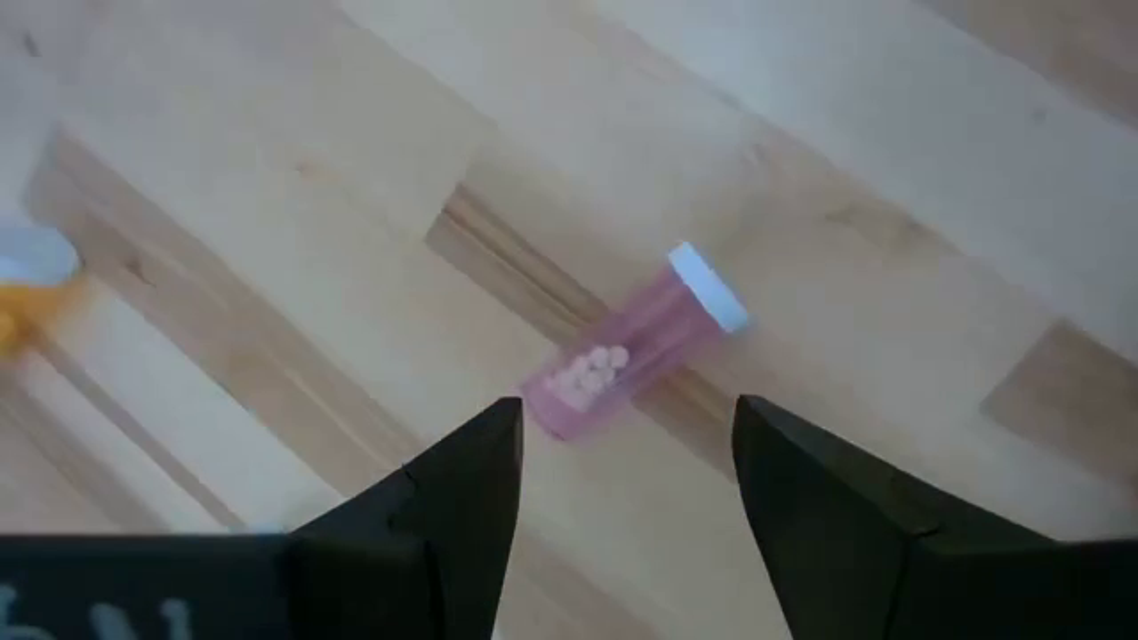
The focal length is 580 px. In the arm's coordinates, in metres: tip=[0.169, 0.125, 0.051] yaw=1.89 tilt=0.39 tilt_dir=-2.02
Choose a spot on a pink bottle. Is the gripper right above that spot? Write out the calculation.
Pink bottle: pixel (633, 363)
Where the gripper would land: (674, 366)
Error right in the picture ≈ -0.012 m
Error up in the picture ≈ 0.001 m
Picture right, in the arm's axes = (cos(yaw), sin(yaw)) = (cos(1.89), sin(1.89)) = (-0.314, 0.949)
Picture up, in the arm's axes = (-sin(yaw), cos(yaw)) = (-0.949, -0.314)
Move = error right * picture right + error up * picture up = -0.012 * (-0.314, 0.949) + 0.001 * (-0.949, -0.314) = (0.003, -0.012) m
Target = tip + move = (0.169, 0.125) + (0.003, -0.012) = (0.172, 0.113) m
Length of the move = sqrt(0.003^2 + (-0.012)^2) = 0.012 m
Lined up (within 0.02 m)? 0.012 < 0.02, so yes
